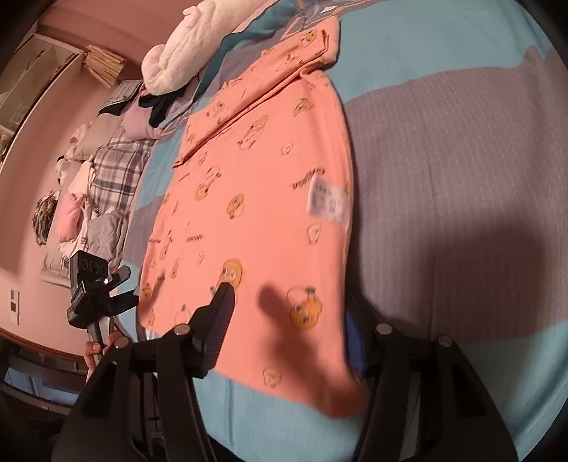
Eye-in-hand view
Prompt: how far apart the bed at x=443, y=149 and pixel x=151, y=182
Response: approx. 27.1in

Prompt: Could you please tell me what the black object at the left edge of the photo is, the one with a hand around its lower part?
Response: It looks like a hand-held gripper device.

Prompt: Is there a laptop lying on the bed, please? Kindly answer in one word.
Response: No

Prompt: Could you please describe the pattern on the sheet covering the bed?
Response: Wide blue and grey bands

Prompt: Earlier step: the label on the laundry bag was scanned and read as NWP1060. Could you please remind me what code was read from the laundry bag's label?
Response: NWP1060

